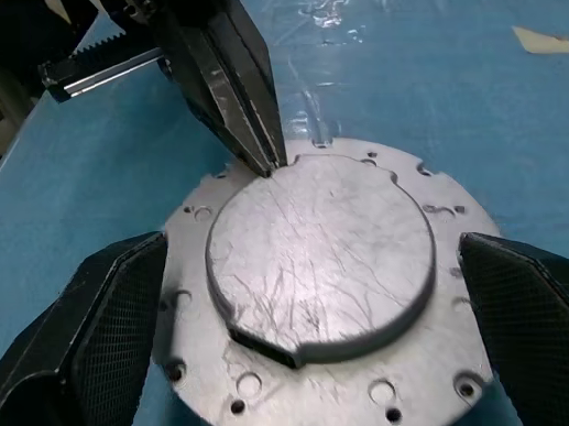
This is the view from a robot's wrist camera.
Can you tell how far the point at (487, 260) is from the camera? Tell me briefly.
Measured from the camera, the point at (487, 260) is 3.6 in away.
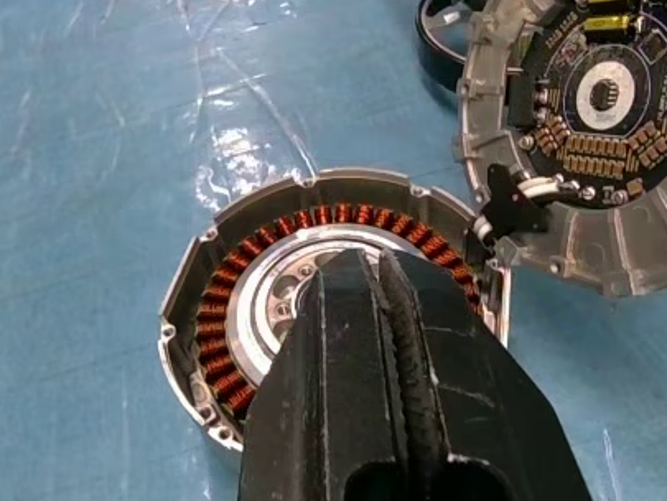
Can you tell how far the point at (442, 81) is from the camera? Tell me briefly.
Measured from the camera, the point at (442, 81) is 10.4 in away.
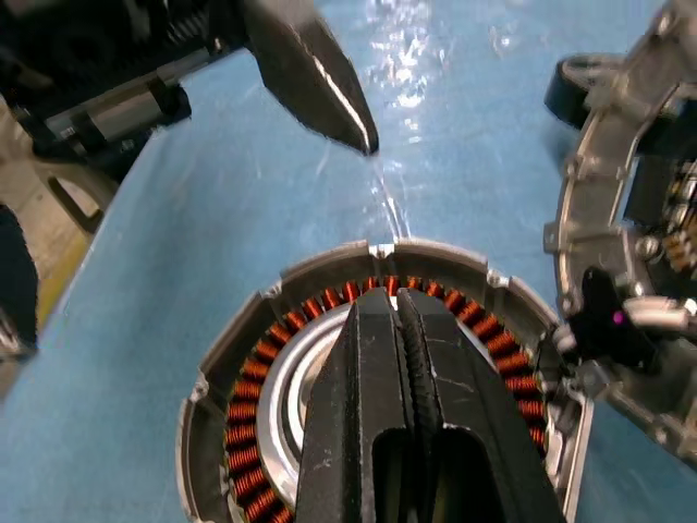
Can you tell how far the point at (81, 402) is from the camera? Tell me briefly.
Measured from the camera, the point at (81, 402) is 6.3 in away.
